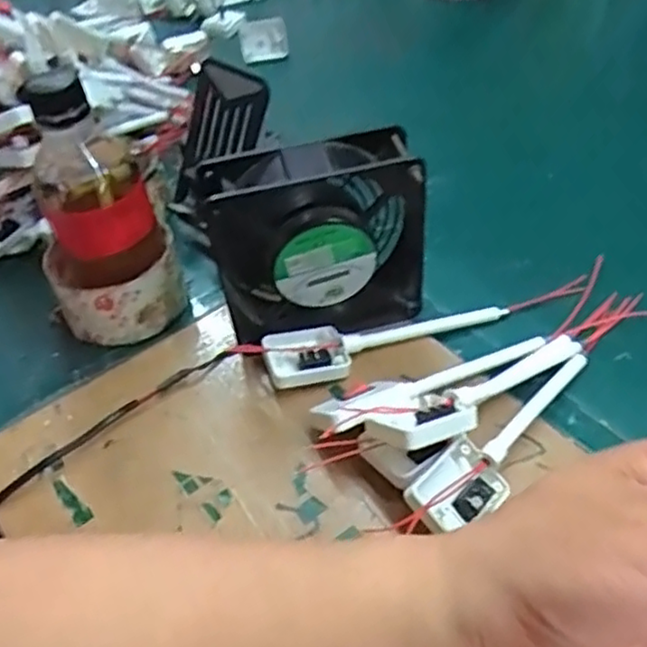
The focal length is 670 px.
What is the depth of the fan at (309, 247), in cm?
39.5
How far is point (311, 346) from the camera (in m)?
0.407
